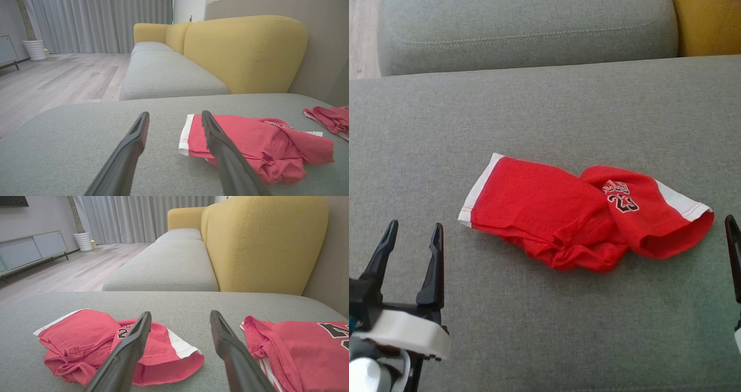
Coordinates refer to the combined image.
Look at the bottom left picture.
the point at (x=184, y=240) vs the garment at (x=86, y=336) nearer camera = garment at (x=86, y=336)
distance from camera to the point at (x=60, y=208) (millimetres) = 2971
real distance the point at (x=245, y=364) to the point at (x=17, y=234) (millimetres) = 3367
